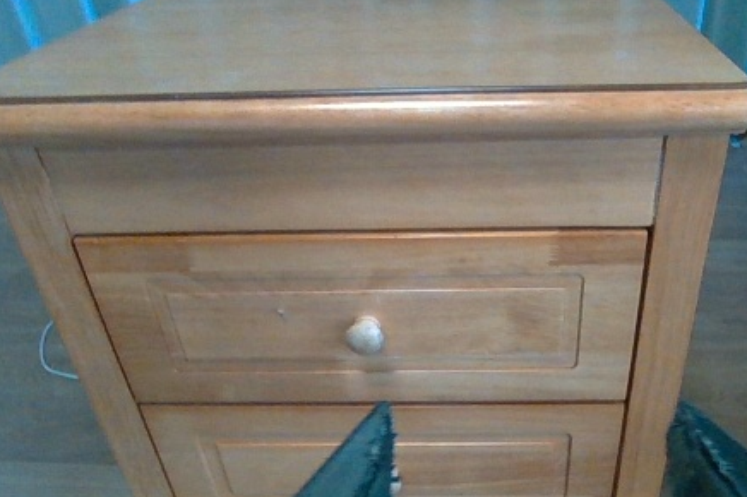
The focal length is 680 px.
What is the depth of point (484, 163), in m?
0.403
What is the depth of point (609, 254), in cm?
43.5
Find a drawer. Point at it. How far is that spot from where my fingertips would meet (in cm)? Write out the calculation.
Where the fingertips would meet: pixel (517, 418), depth ≈ 10.0 cm
Drawer: pixel (521, 316), depth ≈ 46.1 cm
Ahead = object depth - fingertip depth = 46.1 - 10.0 = 36.1 cm
Right of the fingertips ≈ 3.1 cm
Down from the fingertips ≈ 1.2 cm
Total distance = √(ahead² + right² + down²) = √(36.1² + 3.1² + 1.2²) = 36.3 cm
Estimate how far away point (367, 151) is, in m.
0.400
